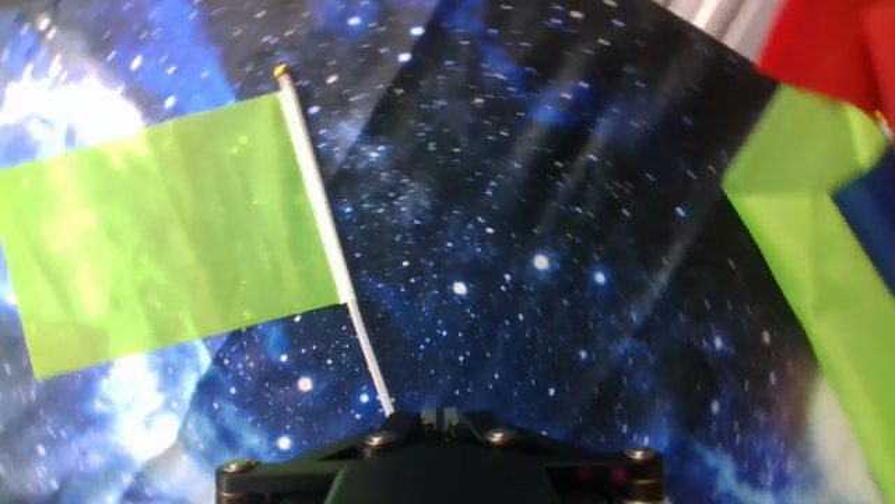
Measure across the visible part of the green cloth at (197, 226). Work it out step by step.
Actual size ≈ 19.4 cm
Edges: (10, 274), (307, 198)
Size in the image = √((307 − 10)² + (274 − 198)²) = 307 px
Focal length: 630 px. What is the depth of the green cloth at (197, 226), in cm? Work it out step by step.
Depth = focal length × actual size / size in the image = 630 × 19.4 / 307 = 39.8 cm
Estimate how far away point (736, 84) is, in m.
0.392
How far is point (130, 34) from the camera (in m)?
0.401
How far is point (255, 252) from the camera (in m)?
0.398
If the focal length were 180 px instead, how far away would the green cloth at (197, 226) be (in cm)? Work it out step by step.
Depth = focal length × actual size / size in the image = 180 × 19.4 / 307 = 11.4 cm
